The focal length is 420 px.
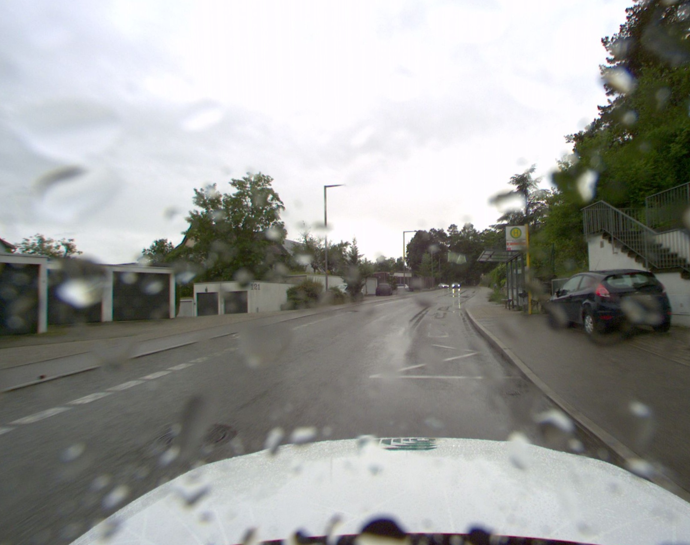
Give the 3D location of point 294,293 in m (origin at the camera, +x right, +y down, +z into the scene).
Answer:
(-3.10, 1.39, 27.93)

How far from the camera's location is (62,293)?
18069 mm

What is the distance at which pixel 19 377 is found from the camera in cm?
715

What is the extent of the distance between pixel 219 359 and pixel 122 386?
7.49 feet

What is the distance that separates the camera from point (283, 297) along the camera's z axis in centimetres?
3397

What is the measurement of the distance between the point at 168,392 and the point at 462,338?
7352 mm

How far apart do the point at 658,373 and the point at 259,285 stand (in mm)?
28494

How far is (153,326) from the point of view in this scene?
54.3 feet

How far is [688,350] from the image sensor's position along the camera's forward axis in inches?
250

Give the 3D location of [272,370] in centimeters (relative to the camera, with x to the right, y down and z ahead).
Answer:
(-122, 169, 742)

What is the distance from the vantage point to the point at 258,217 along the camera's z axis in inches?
1546

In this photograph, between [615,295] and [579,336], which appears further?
[579,336]

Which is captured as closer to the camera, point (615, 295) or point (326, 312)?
point (615, 295)

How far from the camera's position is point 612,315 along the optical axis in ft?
26.5

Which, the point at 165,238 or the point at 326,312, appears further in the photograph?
the point at 165,238

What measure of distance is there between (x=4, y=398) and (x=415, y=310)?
18748mm

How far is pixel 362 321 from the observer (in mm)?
16665

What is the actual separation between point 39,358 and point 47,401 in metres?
3.91

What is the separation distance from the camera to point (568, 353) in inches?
282

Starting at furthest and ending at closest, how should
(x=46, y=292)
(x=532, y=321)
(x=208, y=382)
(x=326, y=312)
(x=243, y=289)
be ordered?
(x=243, y=289), (x=326, y=312), (x=46, y=292), (x=532, y=321), (x=208, y=382)

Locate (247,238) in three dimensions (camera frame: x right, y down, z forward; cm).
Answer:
(-822, -295, 3775)

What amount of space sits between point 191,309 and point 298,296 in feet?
38.9

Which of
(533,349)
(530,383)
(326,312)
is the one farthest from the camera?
(326,312)
